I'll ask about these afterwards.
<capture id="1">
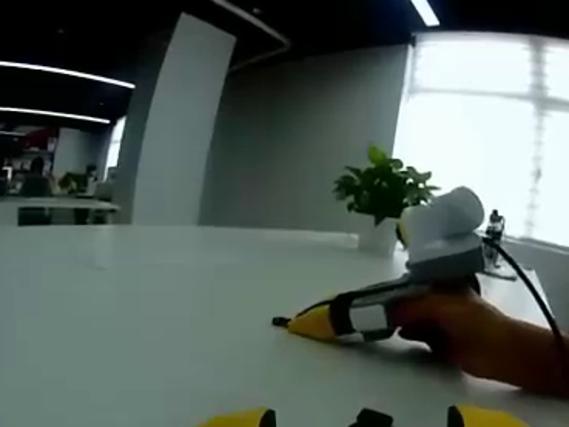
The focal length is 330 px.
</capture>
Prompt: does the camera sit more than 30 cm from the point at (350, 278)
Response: Yep.

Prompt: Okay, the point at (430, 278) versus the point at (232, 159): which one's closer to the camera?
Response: That would be the point at (430, 278).

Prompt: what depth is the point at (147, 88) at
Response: 260 cm or so.

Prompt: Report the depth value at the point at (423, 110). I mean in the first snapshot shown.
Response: I'd estimate 237 cm.

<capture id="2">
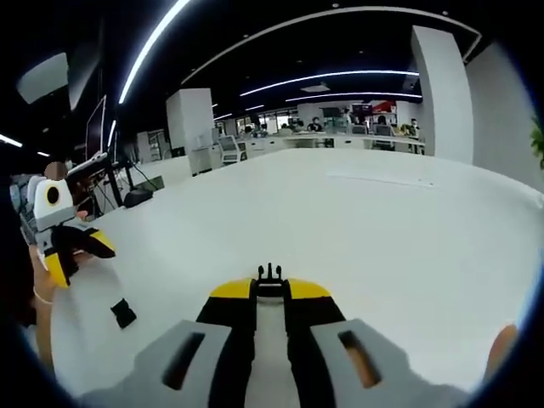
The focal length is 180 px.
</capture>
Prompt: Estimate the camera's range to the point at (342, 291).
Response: 12 cm, roughly.

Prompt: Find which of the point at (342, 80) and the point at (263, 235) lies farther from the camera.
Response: I'd go with the point at (342, 80).

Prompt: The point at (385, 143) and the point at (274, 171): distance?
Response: Approximately 350 cm.

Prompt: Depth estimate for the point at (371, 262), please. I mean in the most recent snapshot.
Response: The depth is 14 cm.

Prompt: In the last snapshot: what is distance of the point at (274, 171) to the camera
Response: Roughly 50 cm from the viewpoint.

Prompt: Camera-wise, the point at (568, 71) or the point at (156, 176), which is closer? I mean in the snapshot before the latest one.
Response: The point at (568, 71), by the look of it.

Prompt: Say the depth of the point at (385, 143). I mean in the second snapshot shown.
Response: Its depth is about 291 cm.

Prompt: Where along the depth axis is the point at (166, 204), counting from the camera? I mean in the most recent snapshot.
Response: It's 35 cm away.

